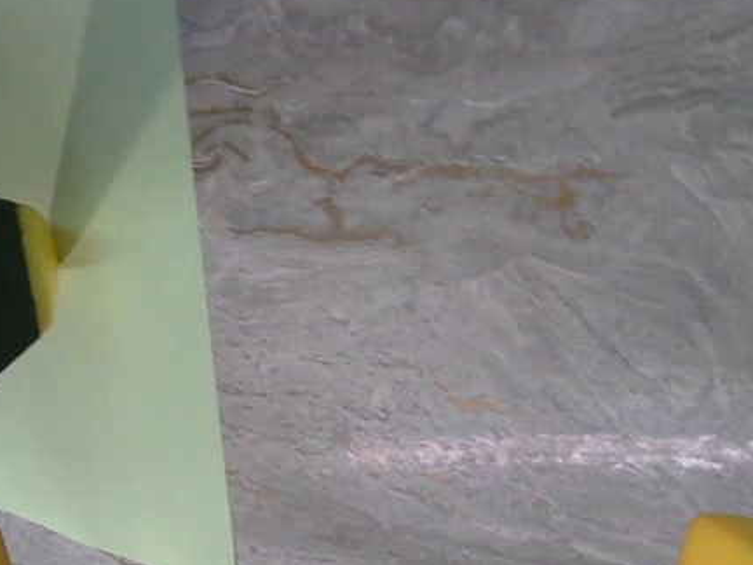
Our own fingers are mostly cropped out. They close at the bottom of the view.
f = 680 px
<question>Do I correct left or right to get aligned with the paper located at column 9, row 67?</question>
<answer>Relative to the end effector, the paper located at column 9, row 67 falls on the left.</answer>
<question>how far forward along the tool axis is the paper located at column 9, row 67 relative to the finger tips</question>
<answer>Looking down the gripper's axis, the fingertips are behind the paper located at column 9, row 67 by 0.143 m.</answer>
